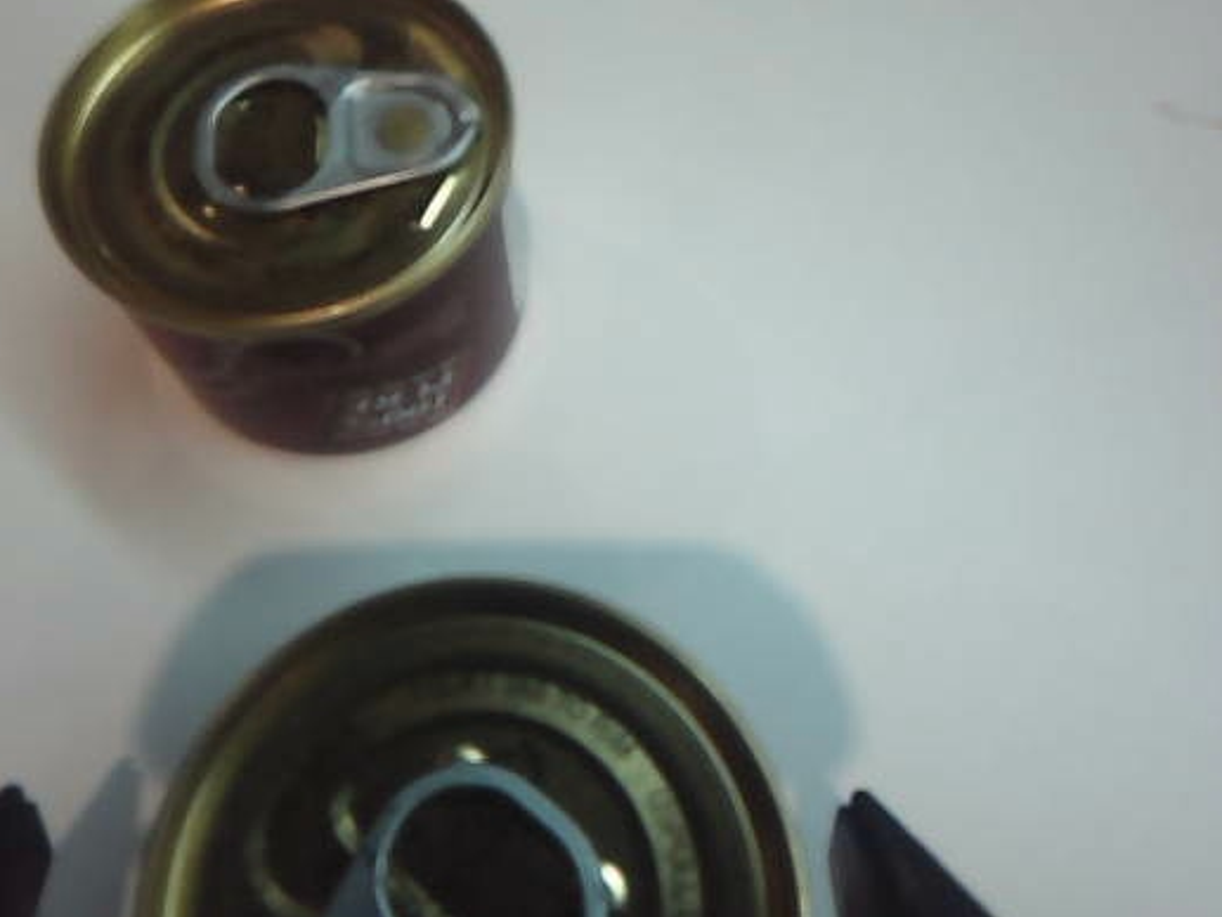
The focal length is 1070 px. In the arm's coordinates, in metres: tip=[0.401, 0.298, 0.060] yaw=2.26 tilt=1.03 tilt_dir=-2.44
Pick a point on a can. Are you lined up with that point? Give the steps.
Can: pixel (277, 147)
Where the gripper would land if lowered vertically: (440, 828)
Error right in the image ≈ -0.024 m
Error up in the image ≈ 0.074 m
Image right, in the arm's axes = (cos(yaw), sin(yaw)) = (cos(2.26), sin(2.26)) = (-0.636, 0.772)
Image up, in the arm's axes = (-sin(yaw), cos(yaw)) = (-0.772, -0.636)
Move = error right × image right + error up × image up = -0.024 × (-0.636, 0.772) + 0.074 × (-0.772, -0.636) = (-0.042, -0.066) m
Goal = tip + move = (0.401, 0.298) + (-0.042, -0.066) = (0.359, 0.232) m
Length of the move = √((-0.042)² + (-0.066)²) = 0.078 m
Lined up (within 0.02 m)? 0.078 ≥ 0.02, so no
